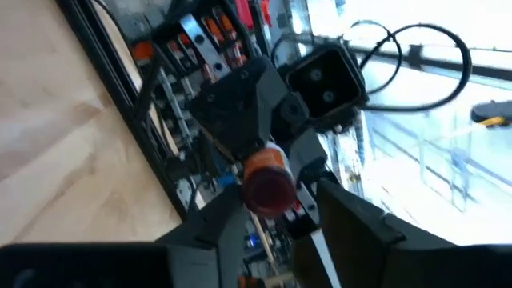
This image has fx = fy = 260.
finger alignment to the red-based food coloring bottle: 0.6 centimetres left, then 1.0 centimetres up
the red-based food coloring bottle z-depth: 9.2 centimetres
